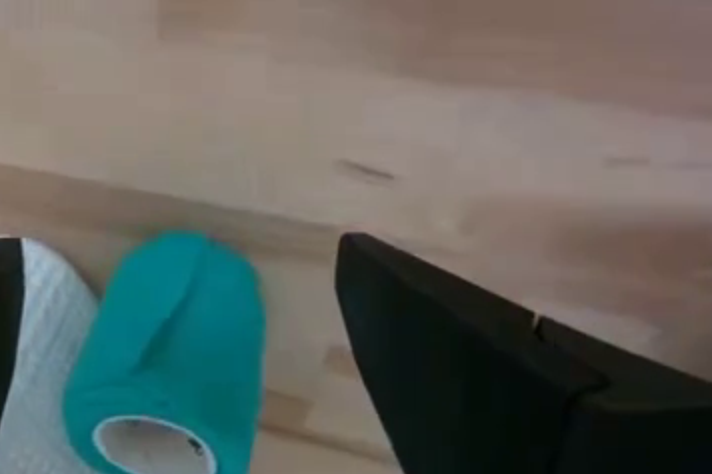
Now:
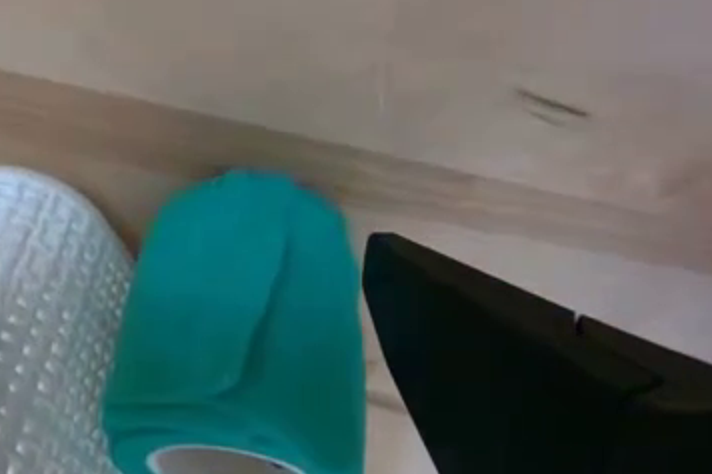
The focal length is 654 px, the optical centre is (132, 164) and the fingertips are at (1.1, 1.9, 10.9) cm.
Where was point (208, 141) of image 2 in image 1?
[146, 211]
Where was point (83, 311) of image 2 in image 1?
[55, 337]
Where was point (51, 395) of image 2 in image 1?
[29, 396]
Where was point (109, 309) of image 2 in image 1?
[75, 334]
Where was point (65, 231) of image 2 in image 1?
[45, 278]
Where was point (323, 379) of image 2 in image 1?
[227, 374]
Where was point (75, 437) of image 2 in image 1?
[46, 428]
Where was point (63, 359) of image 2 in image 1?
[37, 372]
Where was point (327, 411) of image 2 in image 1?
[228, 396]
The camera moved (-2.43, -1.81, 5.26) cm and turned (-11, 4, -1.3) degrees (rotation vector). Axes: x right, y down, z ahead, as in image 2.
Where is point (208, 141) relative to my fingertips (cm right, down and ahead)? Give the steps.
In image 1: (146, 211)
Lens distortion: small
Corrected for the turn = (146, 211) rotated by (11, -4, 1.3) degrees = (100, 85)
Disparity in x = 100 - 208 = -108 px
Pixels from centre = 100 - 132 = -32 px
Depth = (focal length · move right - pixels from centre · move ahead) / disparity = (654 · (-2.43) - (-32) · 5.26) / (-108) = (-1589.22 - (-168.32)) / (-108) = -1420.9 / (-108) = 13.2 cm
Right of the camera = (x - centre x) · depth / focal length = (208 - 132) · 13.2 / 654 = 1.5 cm
Down from the camera = (y - centre y) · depth / focal length = (141 - 164) · 13.2 / 654 = -0.5 cm
From the fingertips = (right, down, depth) - fingertips = (1.5, -0.5, 13.2) - (1.1, 1.9, 10.9) = (0.4, -2.4, 2.3) cm
If I closed now, would that point be between the fingertips? no
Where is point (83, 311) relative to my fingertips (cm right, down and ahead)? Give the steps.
In image 1: (55, 337)
Lens distortion: small
Corrected for the turn = (55, 337) rotated by (11, -4, 1.3) degrees = (9, 206)
Disparity in y = 206 - 311 = -105 px
Pixels from centre = 206 - 164 = 42 px
Depth = (focal length · move down - pixels from centre · move ahead) / disparity = (654 · (-1.81) - 42 · 5.26) / (-105) = (-1183.74 - 220.92) / (-105) = -1404.66 / (-105) = 13.4 cm
Right of the camera = (x - centre x) · depth / focal length = (83 - 132) · 13.4 / 654 = -1.0 cm
Down from the camera = (y - centre y) · depth / focal length = (311 - 164) · 13.4 / 654 = 3.0 cm
From the fingertips = (right, down, depth) - fingertips = (-1.0, 3.0, 13.4) - (1.1, 1.9, 10.9) = (-2.1, 1.1, 2.5) cm
If I closed now, would that point be between the fingertips? no
